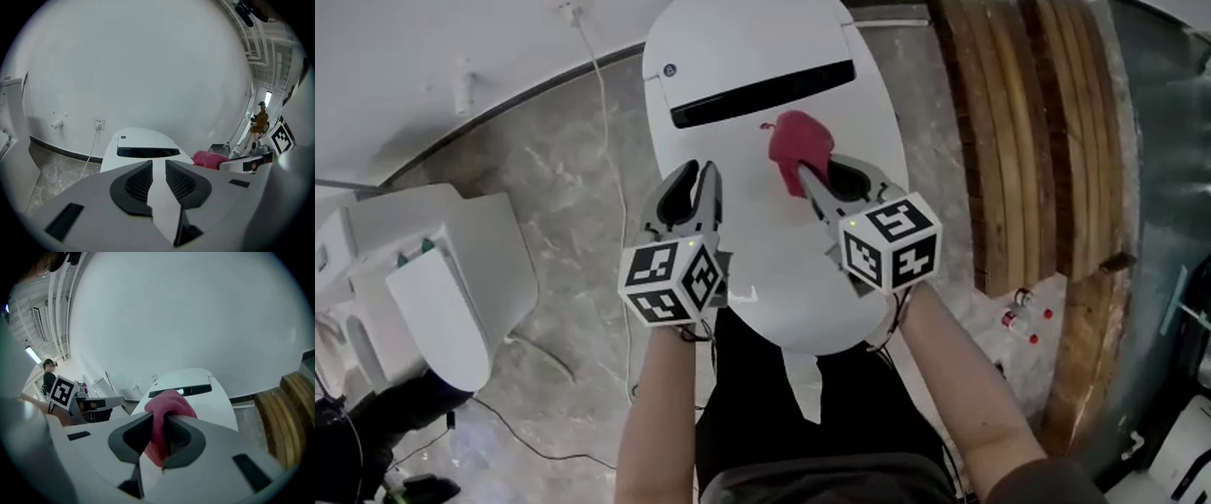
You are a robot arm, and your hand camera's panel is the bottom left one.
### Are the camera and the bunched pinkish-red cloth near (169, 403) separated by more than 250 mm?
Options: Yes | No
No

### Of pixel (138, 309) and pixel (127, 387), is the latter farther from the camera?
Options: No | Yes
Yes

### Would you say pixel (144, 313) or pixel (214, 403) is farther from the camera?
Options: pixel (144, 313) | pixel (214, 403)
pixel (144, 313)

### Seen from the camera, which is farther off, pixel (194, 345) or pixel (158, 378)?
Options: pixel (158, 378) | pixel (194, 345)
pixel (158, 378)

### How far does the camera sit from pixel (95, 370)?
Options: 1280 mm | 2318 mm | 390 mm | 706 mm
1280 mm

